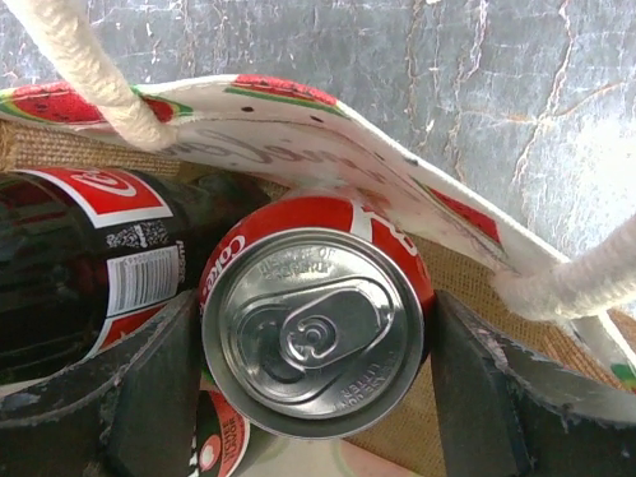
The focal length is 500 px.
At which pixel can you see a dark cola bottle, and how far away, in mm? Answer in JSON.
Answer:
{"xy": [27, 265], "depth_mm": 106}

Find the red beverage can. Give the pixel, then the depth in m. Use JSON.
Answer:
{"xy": [314, 328], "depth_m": 0.119}

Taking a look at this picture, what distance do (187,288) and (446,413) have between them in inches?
3.32

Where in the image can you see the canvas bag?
[338, 149]

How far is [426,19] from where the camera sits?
23.7 centimetres

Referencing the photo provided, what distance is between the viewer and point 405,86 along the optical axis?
0.242m

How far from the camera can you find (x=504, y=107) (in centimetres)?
23.3

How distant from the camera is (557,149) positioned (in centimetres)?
23.0

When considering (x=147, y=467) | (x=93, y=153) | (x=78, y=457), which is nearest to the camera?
(x=78, y=457)

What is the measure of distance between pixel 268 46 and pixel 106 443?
222 mm

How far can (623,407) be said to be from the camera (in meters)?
0.065

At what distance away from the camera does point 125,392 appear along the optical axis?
82 millimetres

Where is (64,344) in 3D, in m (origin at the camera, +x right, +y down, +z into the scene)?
(-0.058, 0.024, 0.114)

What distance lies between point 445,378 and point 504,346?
0.084 ft

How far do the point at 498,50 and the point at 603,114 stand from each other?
0.184 ft

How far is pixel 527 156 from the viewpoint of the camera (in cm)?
23.3

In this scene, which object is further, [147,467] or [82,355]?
[82,355]

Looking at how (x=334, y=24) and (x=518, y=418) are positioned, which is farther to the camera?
(x=334, y=24)

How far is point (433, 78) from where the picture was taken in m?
0.239

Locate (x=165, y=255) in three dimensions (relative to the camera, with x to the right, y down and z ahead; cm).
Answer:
(-4.4, 0.5, 14.3)

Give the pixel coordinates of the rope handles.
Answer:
[61, 29]
